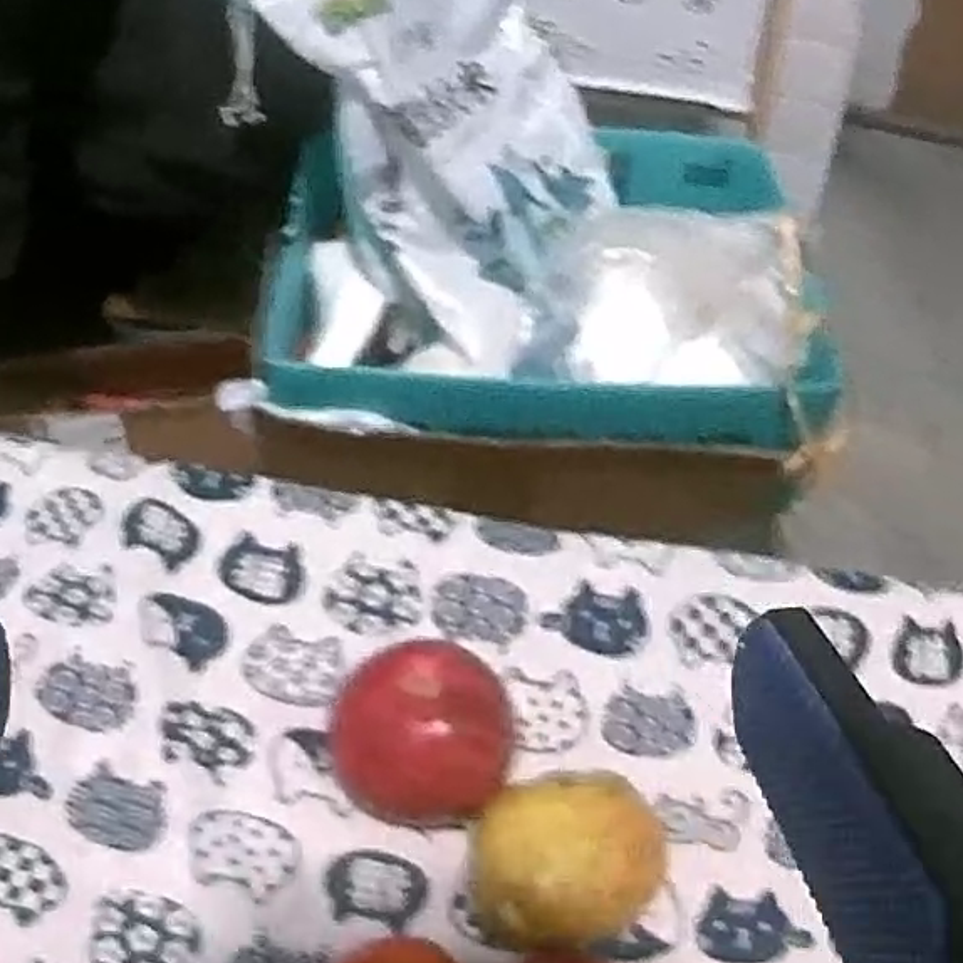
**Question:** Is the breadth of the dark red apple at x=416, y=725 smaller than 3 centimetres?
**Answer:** no

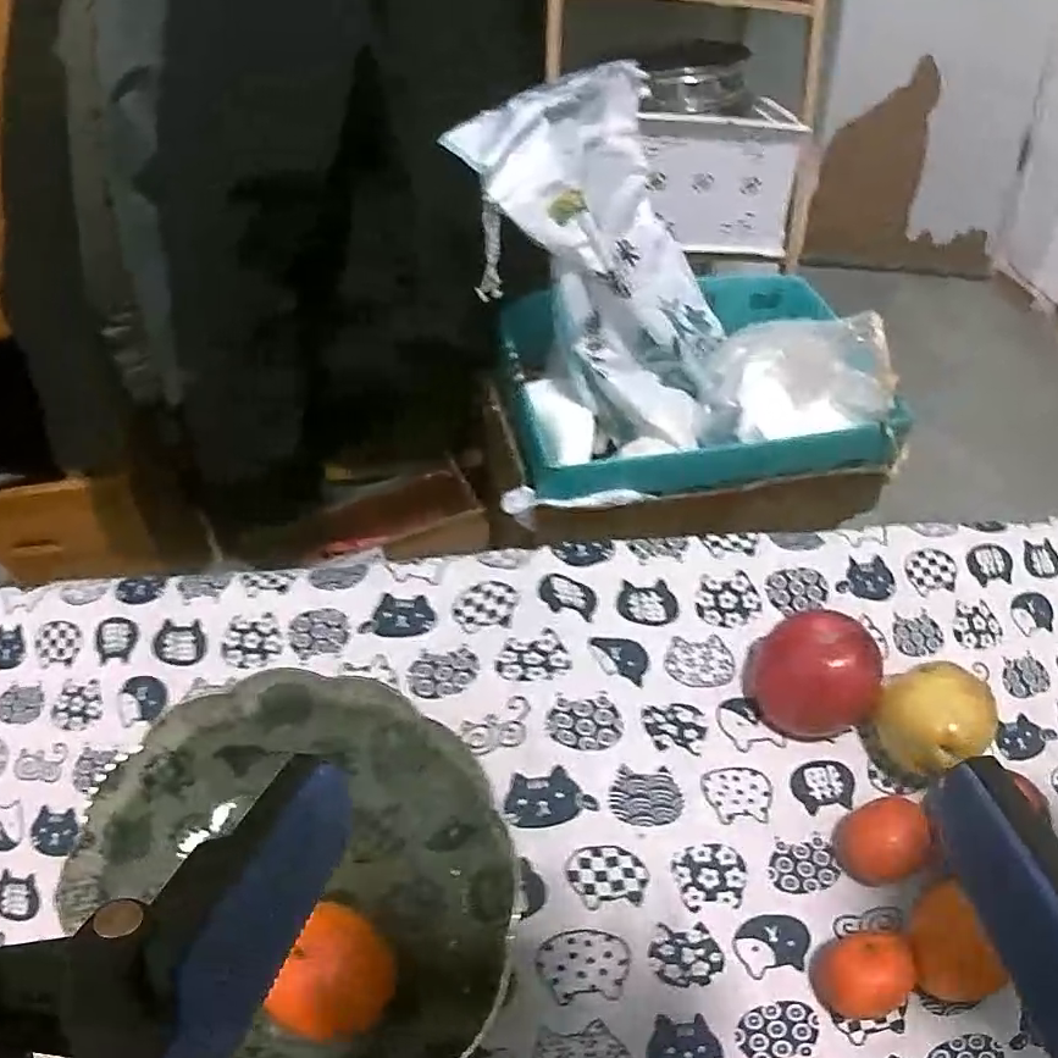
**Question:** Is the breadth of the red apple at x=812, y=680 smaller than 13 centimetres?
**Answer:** yes

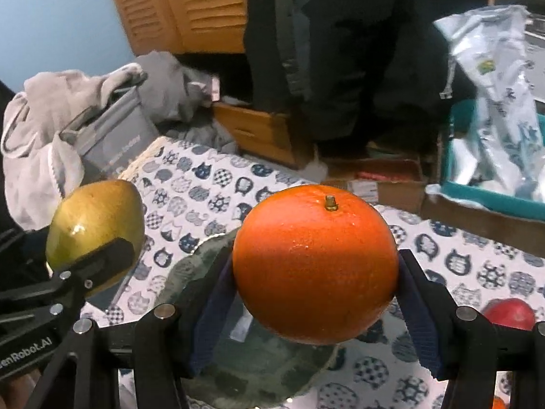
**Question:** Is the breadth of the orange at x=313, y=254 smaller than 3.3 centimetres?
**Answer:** no

